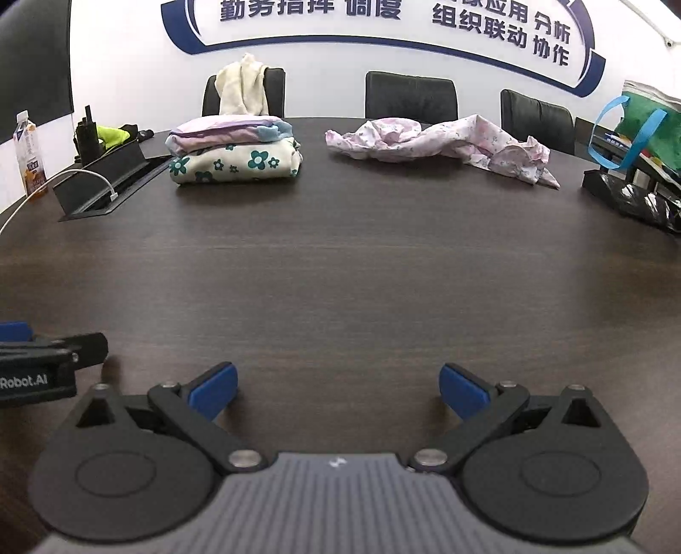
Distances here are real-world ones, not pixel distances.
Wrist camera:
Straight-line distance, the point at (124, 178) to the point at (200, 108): 2.20 metres.
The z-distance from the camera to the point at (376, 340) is 0.18 metres.
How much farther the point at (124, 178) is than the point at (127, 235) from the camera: 0.19 metres.
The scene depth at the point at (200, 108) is 2.12 metres.
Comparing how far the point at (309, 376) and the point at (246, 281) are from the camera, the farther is the point at (246, 281).
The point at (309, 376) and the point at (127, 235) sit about 0.26 metres from each other.
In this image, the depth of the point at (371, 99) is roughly 1.38 metres.
